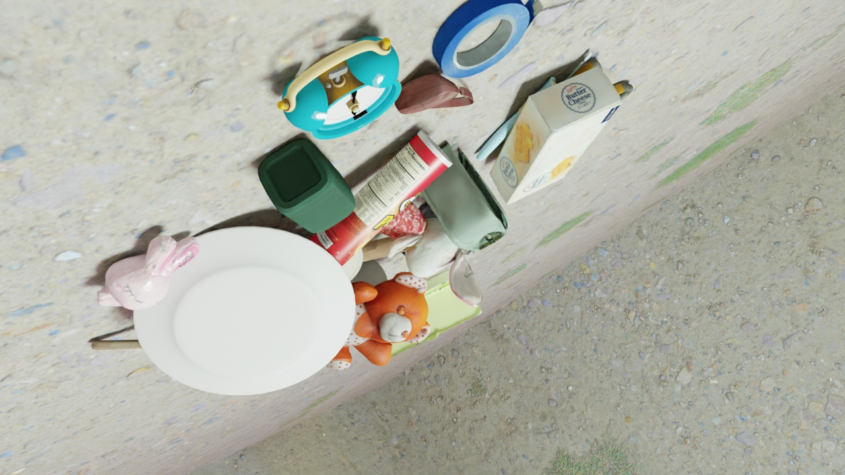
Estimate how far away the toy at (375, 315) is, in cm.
87.7
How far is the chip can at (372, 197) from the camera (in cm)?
68.9
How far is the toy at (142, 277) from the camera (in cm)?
59.4
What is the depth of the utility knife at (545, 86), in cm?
76.2
